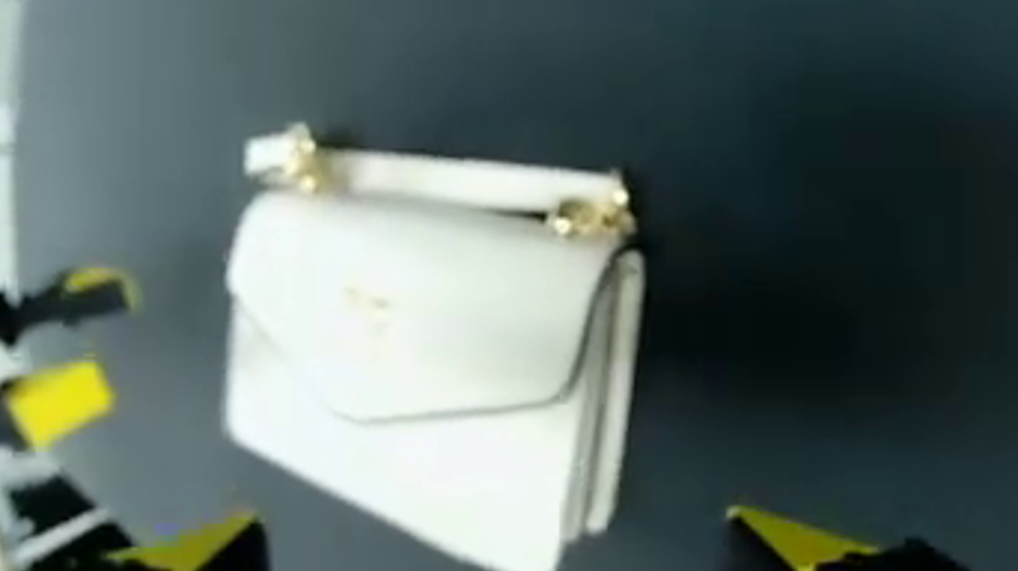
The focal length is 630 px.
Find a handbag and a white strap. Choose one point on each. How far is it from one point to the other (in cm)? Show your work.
Handbag: pixel (436, 307), depth ≈ 24.0 cm
White strap: pixel (400, 173), depth ≈ 30.8 cm
Offset in the image plane ≈ 6.8 cm
Depth offset = 30.8 - 24.0 = 6.8 cm
Distance = sqrt(offset in the image plane^2 + depth offset^2) = sqrt(6.8^2 + 6.8^2) = 9.6 cm
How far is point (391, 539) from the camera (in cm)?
35.5
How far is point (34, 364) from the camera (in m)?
0.728
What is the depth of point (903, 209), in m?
0.194
